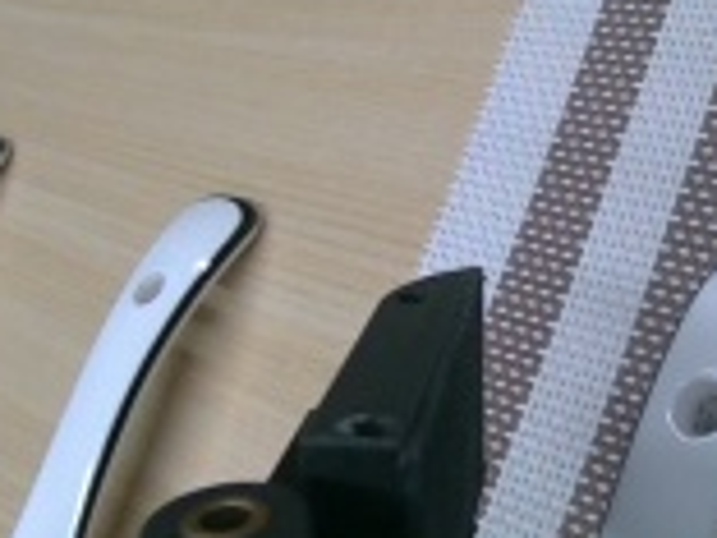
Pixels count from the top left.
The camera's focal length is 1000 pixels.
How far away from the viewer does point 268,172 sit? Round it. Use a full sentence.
The photo places point 268,172 at a depth of 7 inches.
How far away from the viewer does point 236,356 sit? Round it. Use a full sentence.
The photo places point 236,356 at a depth of 7 inches.
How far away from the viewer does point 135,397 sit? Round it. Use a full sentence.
The photo places point 135,397 at a depth of 7 inches.
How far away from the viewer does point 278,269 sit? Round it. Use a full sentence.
The photo places point 278,269 at a depth of 7 inches.
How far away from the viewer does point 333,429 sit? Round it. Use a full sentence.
The photo places point 333,429 at a depth of 3 inches.
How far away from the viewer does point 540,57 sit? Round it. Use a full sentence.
The photo places point 540,57 at a depth of 6 inches.
